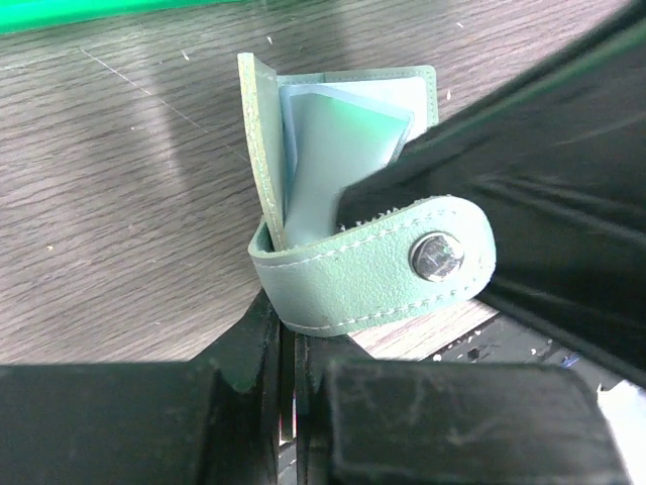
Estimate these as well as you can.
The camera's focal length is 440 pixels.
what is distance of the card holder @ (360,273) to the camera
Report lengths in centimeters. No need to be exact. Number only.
9
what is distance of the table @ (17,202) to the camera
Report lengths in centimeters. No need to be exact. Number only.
14
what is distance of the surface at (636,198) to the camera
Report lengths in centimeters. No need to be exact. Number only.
8
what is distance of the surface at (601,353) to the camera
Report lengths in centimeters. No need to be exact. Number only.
8
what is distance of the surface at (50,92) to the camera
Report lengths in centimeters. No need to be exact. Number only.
14
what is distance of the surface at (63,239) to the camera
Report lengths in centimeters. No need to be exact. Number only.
15
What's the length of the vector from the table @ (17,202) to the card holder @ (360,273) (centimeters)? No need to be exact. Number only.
12
